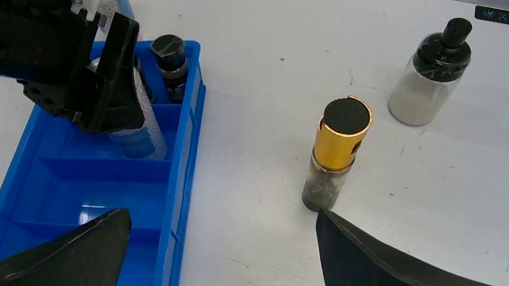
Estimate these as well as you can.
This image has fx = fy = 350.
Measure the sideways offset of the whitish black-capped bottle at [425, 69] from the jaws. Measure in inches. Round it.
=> 9 in right
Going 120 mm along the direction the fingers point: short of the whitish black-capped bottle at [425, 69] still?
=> yep
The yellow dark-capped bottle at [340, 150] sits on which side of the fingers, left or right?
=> right
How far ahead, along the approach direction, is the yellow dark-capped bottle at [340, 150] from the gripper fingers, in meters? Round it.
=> ~0.13 m
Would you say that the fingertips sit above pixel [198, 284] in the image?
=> yep
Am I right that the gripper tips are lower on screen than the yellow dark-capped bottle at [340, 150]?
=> yep
